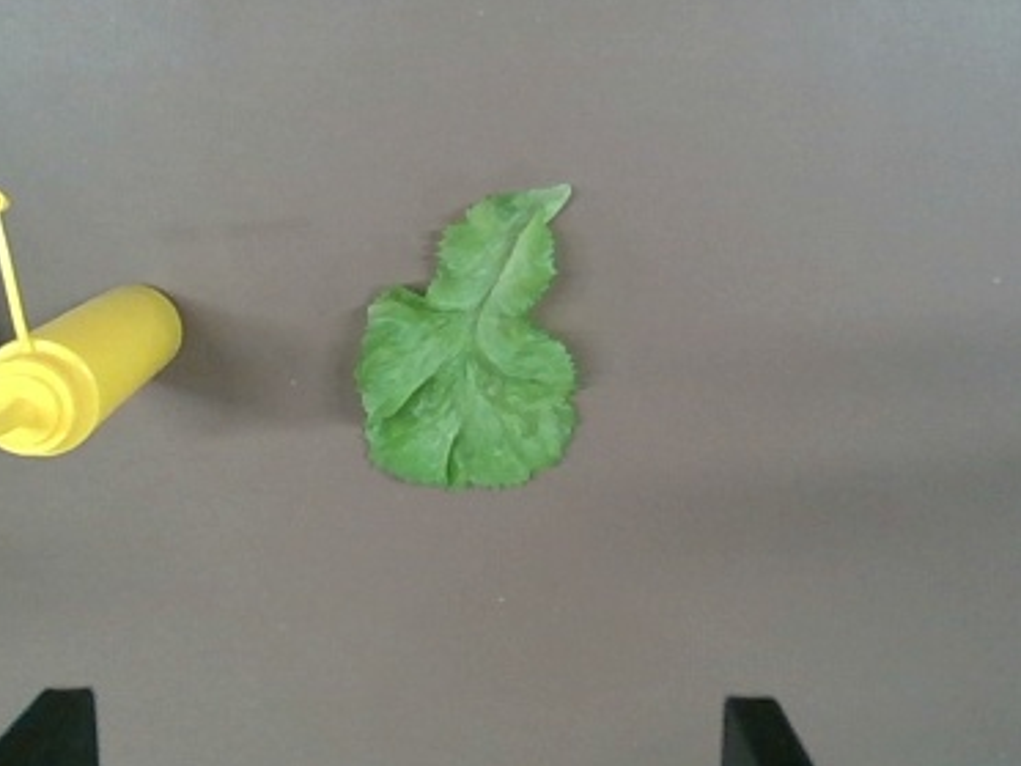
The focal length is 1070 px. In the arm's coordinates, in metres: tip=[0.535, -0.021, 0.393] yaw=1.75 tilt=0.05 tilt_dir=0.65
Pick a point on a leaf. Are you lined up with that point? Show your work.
Leaf: pixel (467, 385)
Going straight down, the gripper lands at: (442, 330)
Error right in the image ~ 0.013 m
Error up in the image ~ -0.030 m
Image right, in the arm's axes = (cos(yaw), sin(yaw)) = (cos(1.75), sin(1.75)) = (-0.178, 0.984)
Image up, in the arm's axes = (-sin(yaw), cos(yaw)) = (-0.984, -0.178)
Move = error right * image right + error up * image up = 0.013 * (-0.178, 0.984) + (-0.030) * (-0.984, -0.178) = (0.027, 0.018) m
Target = tip + move = (0.535, -0.021) + (0.027, 0.018) = (0.562, -0.003) m
Distance to move = sqrt(0.027**2 + 0.018**2) = 0.032 m
Lined up (within 0.02 m)? 0.032 >= 0.02, so no
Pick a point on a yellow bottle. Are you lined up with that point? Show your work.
Yellow bottle: pixel (64, 372)
Going straight down, the gripper lands at: (442, 330)
Error right in the image ~ -0.144 m
Error up in the image ~ 0.007 m, after correcting for the viewing angle (in raw pixels, the point is below the landing spot)
Image right, in the arm's axes = (cos(yaw), sin(yaw)) = (cos(1.75), sin(1.75)) = (-0.178, 0.984)
Image up, in the arm's axes = (-sin(yaw), cos(yaw)) = (-0.984, -0.178)
Move = error right * image right + error up * image up = -0.144 * (-0.178, 0.984) + 0.007 * (-0.984, -0.178) = (0.019, -0.143) m
Target = tip + move = (0.535, -0.021) + (0.019, -0.143) = (0.554, -0.164) m
Distance to move = sqrt(0.019**2 + (-0.143)**2) = 0.144 m
Lined up (within 0.02 m)? 0.144 >= 0.02, so no
